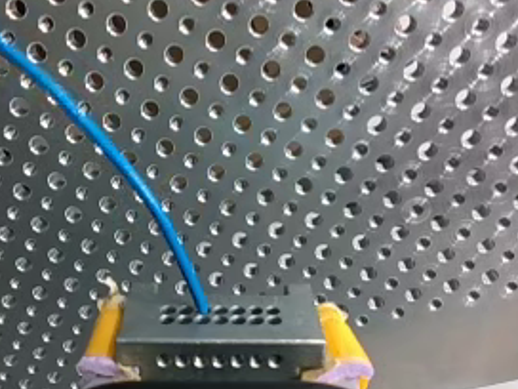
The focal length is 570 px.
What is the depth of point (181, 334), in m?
0.113
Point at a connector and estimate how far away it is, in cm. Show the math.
Position in the image: (221, 344)
Opposite edges: (117, 331), (320, 331)
Size in the image = 320 − 117 = 203 px
Actual size ≈ 4.0 cm
Distance from the camera = focal length × actual size ÷ size in the image = 570 × 4.0 ÷ 203 = 11.2 cm
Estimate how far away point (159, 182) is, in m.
0.292
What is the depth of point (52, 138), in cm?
28.3
